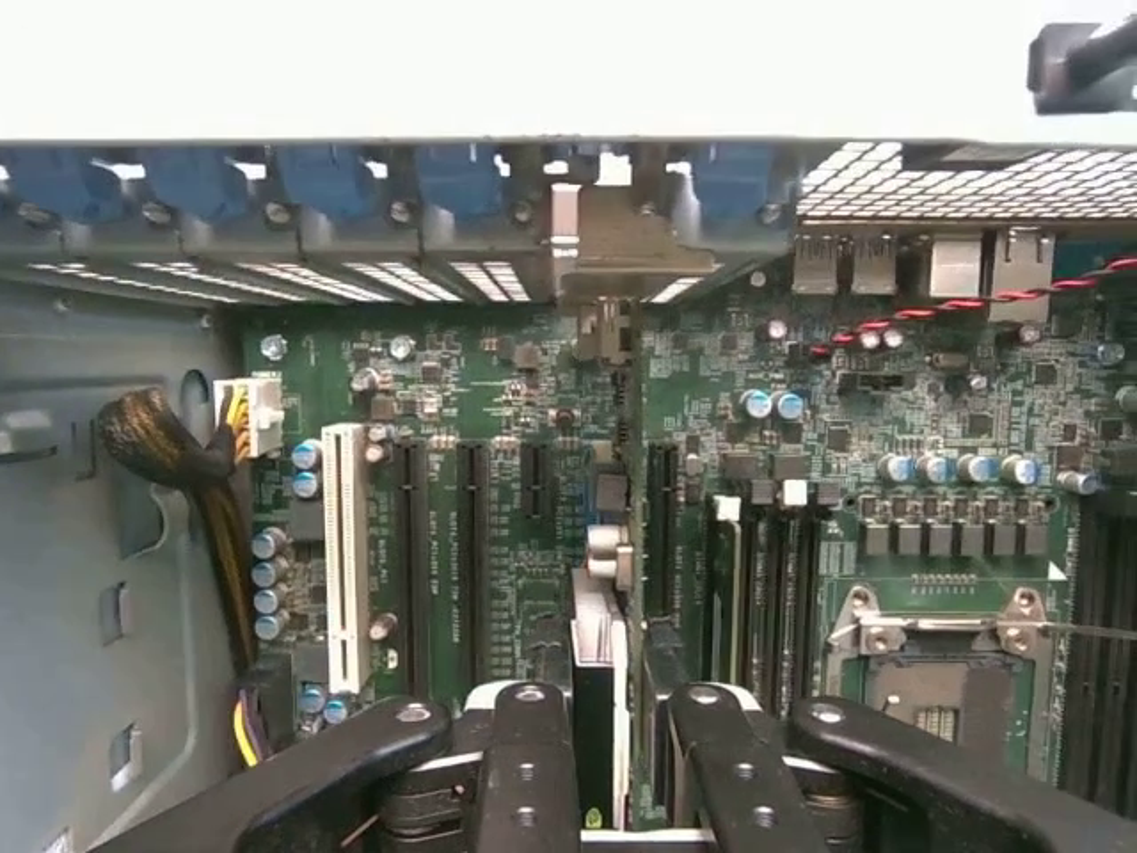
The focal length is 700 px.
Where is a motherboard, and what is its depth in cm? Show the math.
Pixel: (803, 487)
Endpoints: (257, 588), (1084, 500)
Size in the image = sqrt((1084 - 257)^2 + (588 - 500)^2) = 832 px
Physical size: about 27.5 cm
Depth = focal length * physical size / size in the image = 700 * 27.5 / 832 = 23.1 cm
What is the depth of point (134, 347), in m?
0.181
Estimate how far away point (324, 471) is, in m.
0.216
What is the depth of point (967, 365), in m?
0.225
